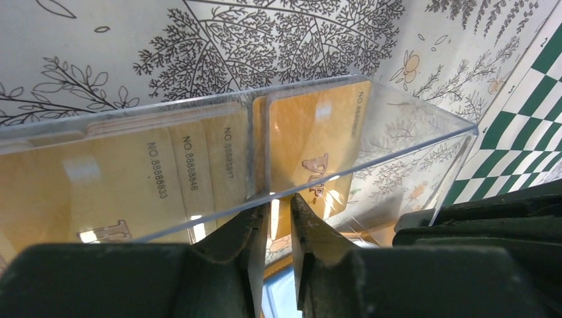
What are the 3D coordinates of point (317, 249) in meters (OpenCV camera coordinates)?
(0.009, 0.023, 0.075)

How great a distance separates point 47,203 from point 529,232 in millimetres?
172

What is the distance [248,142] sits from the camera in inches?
4.97

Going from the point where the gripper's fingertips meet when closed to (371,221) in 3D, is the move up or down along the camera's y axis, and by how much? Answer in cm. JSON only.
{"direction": "down", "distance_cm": 3.2}

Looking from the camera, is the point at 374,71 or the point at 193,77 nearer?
the point at 193,77

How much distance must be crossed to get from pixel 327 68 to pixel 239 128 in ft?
0.166

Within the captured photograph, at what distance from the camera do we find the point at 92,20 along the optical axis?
0.083 meters

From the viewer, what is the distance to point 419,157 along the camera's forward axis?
22.0 cm

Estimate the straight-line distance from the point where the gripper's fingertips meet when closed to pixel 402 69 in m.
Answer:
0.099

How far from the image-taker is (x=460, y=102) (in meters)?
0.206

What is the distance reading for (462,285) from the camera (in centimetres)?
3.1

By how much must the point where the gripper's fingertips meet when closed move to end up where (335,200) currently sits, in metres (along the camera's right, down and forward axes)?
(0.034, 0.004, 0.023)

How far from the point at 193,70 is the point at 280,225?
9.6cm

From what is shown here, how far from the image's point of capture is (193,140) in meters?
0.115

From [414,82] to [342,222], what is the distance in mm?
111

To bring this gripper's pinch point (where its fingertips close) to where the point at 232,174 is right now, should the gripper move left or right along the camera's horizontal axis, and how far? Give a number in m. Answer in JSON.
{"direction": "left", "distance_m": 0.020}

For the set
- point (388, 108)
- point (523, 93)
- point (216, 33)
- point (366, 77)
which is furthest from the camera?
point (523, 93)

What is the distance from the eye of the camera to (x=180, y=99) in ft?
0.354

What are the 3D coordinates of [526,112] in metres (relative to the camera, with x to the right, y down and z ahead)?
(0.236, -0.047, 0.272)

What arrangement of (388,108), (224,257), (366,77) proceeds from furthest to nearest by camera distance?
(388,108)
(366,77)
(224,257)

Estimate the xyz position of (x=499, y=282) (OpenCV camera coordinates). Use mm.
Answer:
(24, 13, 31)

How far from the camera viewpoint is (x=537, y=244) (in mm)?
99

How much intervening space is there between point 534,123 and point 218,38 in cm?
34.9

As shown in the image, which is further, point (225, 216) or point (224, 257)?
point (225, 216)

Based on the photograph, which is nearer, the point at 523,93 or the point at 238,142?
the point at 238,142

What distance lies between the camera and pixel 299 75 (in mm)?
128
